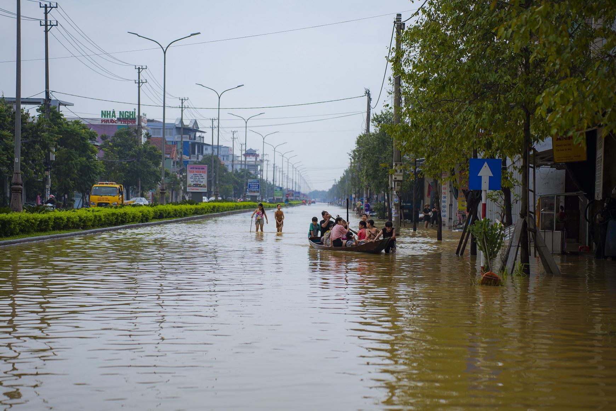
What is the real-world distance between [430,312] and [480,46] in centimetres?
716

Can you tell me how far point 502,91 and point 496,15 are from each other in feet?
5.86

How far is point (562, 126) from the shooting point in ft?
26.2

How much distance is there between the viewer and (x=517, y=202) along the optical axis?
3003 centimetres

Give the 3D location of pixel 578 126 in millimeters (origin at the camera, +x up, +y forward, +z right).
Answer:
(1101, 8977, 3762)

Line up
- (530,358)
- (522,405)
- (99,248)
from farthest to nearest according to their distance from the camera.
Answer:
(99,248), (530,358), (522,405)

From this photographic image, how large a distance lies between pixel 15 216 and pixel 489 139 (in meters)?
16.2

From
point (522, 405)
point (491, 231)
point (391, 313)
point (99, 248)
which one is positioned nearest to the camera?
point (522, 405)

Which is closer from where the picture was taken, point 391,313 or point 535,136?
point 391,313

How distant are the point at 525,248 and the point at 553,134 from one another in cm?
724

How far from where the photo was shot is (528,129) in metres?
14.3

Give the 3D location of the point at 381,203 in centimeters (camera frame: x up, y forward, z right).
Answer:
(21, 5897, 668)

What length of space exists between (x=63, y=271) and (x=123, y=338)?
7.22 m

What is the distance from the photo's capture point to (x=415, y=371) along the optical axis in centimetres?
610

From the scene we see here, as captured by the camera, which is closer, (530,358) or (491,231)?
(530,358)

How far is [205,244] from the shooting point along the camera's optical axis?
76.5ft

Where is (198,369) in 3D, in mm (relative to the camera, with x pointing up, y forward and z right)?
(-1549, 6113, -1042)

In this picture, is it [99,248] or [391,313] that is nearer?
[391,313]

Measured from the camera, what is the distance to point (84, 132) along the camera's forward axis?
178 ft

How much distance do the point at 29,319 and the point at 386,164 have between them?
25.9 meters

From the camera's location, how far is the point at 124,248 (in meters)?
20.5

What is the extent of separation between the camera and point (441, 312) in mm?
9445

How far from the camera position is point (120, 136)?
7088cm
